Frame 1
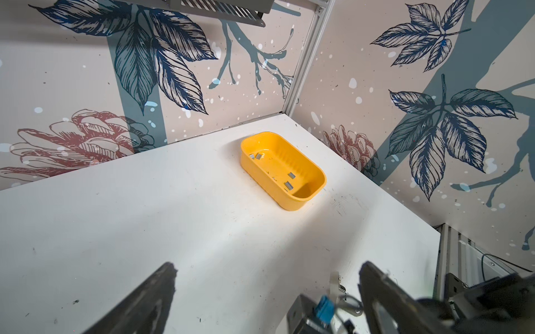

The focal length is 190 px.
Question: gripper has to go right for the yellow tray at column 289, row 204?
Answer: Yes.

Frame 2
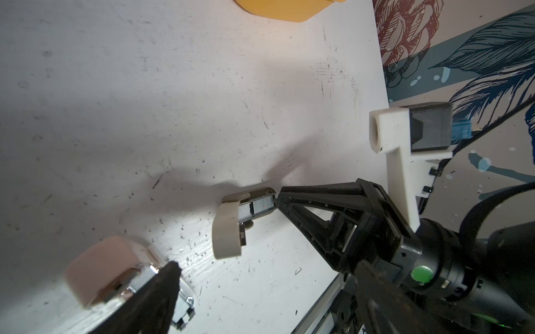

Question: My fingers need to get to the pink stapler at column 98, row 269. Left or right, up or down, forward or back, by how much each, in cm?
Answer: left by 6.5 / up by 2.0 / back by 1.2

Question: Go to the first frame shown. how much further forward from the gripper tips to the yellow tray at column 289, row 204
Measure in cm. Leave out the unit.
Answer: 31.2

